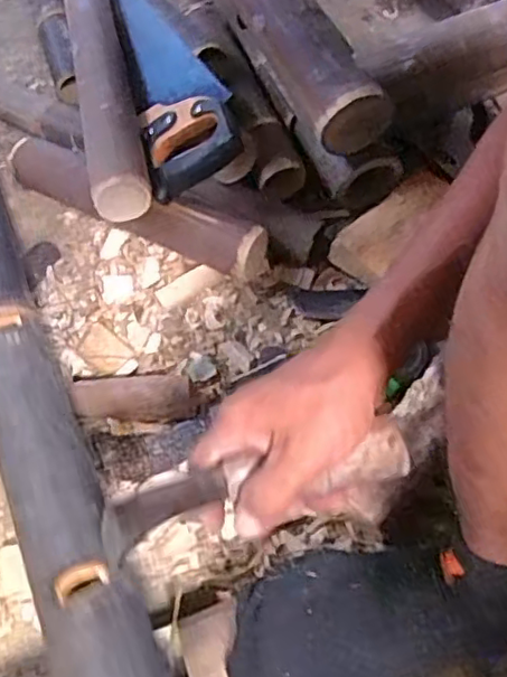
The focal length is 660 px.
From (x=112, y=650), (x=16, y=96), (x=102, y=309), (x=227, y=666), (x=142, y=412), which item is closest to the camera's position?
(x=112, y=650)

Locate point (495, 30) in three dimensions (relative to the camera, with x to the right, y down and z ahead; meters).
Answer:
(0.248, -0.317, 0.673)

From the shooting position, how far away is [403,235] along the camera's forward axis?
68.4 centimetres

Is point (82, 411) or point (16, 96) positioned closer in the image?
point (82, 411)

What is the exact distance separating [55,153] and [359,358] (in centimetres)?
51.1

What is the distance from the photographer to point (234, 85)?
73.1cm

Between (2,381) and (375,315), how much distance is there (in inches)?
12.61

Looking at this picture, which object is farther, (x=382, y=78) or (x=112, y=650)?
(x=382, y=78)

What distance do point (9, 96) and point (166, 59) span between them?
0.255 meters

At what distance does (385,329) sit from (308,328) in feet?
0.955

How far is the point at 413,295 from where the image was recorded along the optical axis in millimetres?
399

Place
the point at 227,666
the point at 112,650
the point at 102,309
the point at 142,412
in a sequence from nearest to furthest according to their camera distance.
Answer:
the point at 112,650
the point at 227,666
the point at 142,412
the point at 102,309

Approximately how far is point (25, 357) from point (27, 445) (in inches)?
3.05

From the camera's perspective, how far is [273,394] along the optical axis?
401 mm

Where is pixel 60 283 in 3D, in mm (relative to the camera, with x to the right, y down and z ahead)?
(-213, -61, 714)

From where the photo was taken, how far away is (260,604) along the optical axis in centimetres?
50.4

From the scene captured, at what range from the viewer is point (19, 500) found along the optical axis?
50.4cm

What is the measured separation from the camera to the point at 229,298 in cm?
70.4

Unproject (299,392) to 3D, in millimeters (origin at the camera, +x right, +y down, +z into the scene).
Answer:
(25, 29, 393)

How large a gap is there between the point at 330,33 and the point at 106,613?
57.3 centimetres

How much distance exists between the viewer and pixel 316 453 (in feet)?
1.277

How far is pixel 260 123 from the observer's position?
73.2 cm

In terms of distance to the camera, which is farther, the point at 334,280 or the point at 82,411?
the point at 334,280
